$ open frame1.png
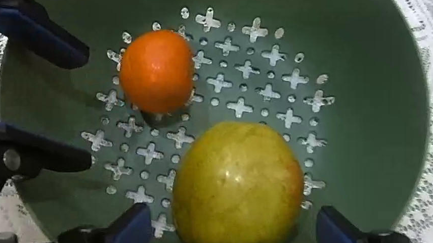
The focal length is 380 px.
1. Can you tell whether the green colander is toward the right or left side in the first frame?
Right.
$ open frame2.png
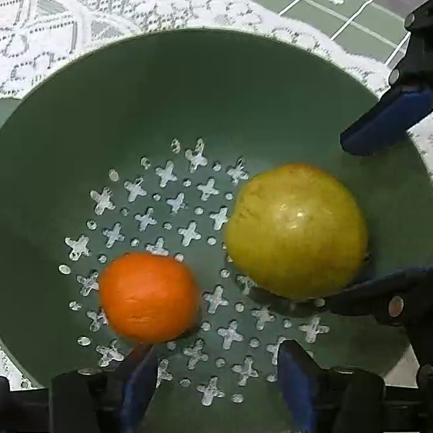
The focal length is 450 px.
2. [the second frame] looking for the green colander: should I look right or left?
Left.
